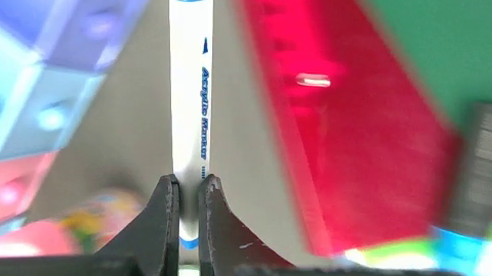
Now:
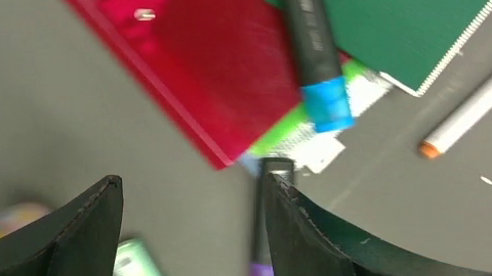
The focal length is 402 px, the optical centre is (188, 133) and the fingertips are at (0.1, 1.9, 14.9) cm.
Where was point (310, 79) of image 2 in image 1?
[448, 224]
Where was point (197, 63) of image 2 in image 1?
[342, 150]
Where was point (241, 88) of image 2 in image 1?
[375, 195]
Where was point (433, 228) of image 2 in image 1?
out of view
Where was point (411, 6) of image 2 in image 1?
out of view
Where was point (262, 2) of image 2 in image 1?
[435, 122]
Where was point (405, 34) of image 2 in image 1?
out of view
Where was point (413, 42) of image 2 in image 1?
out of view
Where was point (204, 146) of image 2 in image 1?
[310, 228]
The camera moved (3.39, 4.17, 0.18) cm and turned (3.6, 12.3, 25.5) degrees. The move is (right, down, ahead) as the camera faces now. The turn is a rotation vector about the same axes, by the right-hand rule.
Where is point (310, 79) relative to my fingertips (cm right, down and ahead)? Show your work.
Match in image 1: (448, 224)
Lens distortion: small
With the camera's turn undone = (448, 224) rotated by (-3.6, -12.3, -25.5) degrees = (359, 147)
Shift in y = 147 - 79 = 68 px
Pixels from centre = 147 - 133 = 14 px
Depth = (focal length × move down - pixels from centre × move ahead) / shift = (402 × 4.17 - 14 × 0.18) / 68 = (1676.34 - 2.52) / 68 = 1673.82 / 68 = 24.6 cm
Right of the camera = (x - centre x) × depth / focal length = (310 - 188) × 24.6 / 402 = 7.5 cm
Down from the camera = (y - centre y) × depth / focal length = (79 - 133) × 24.6 / 402 = -3.3 cm
From the fingertips = (right, down, depth) - fingertips = (7.5, -3.3, 24.6) - (0.1, 1.9, 14.9) = (7.4, -5.2, 9.7) cm
Between the fingers? no
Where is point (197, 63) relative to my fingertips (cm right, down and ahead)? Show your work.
Match in image 1: (342, 150)
Lens distortion: small
With the camera's turn undone = (342, 150) rotated by (-3.6, -12.3, -25.5) degrees = (250, 127)
Shift in y = 127 - 63 = 64 px
Pixels from centre = 127 - 133 = -6 px
Depth = (focal length × move down - pixels from centre × move ahead) / shift = (402 × 4.17 - (-6) × 0.18) / 64 = (1676.34 - (-1.08)) / 64 = 1677.42 / 64 = 26.2 cm
Right of the camera = (x - centre x) × depth / focal length = (197 - 188) × 26.2 / 402 = 0.6 cm
Down from the camera = (y - centre y) × depth / focal length = (63 - 133) × 26.2 / 402 = -4.6 cm
From the fingertips = (right, down, depth) - fingertips = (0.6, -4.6, 26.2) - (0.1, 1.9, 14.9) = (0.5, -6.5, 11.3) cm
Between the fingers? no
